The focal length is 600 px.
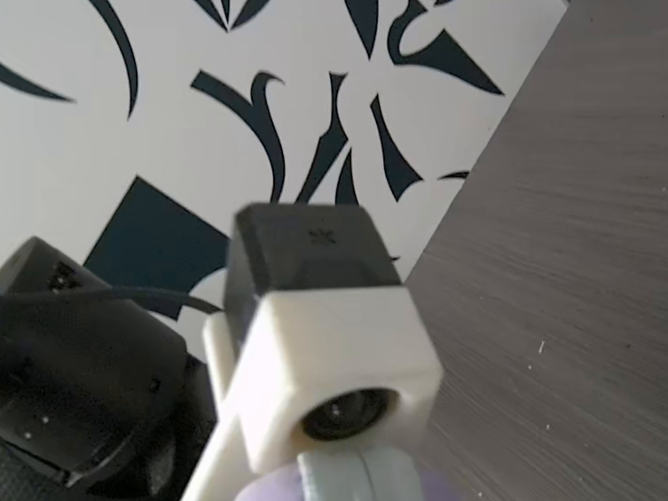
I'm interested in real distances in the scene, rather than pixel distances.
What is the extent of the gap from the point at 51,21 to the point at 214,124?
15.5 centimetres

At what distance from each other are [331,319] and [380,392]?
0.015 meters

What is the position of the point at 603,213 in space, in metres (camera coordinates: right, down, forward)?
(0.227, -0.028, 0.483)

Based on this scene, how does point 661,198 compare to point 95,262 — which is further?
point 95,262

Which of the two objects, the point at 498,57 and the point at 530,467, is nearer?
the point at 530,467

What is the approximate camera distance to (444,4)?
696mm

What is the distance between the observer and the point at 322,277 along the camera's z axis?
0.111 metres

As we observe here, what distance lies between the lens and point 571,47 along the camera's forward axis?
65.6cm

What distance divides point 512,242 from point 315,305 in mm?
495

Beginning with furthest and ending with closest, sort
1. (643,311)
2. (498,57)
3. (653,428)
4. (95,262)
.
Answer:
(498,57), (95,262), (643,311), (653,428)

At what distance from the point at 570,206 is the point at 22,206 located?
509 mm

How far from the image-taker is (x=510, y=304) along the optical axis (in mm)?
522

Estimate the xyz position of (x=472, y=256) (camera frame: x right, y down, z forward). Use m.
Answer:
(0.145, 0.008, 0.609)

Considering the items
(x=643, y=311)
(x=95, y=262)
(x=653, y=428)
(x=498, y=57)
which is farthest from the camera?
(x=498, y=57)

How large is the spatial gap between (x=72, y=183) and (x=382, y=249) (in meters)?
0.561

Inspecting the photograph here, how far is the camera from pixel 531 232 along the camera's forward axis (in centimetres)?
55.0

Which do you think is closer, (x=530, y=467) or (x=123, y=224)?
(x=530, y=467)

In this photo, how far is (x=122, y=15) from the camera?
60.6 cm

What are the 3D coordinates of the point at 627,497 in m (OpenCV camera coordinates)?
(0.182, 0.143, 0.338)

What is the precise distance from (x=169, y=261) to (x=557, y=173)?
1.326 ft

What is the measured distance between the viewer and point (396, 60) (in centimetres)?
69.0

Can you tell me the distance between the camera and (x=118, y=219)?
25.03 inches

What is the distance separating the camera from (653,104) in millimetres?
504
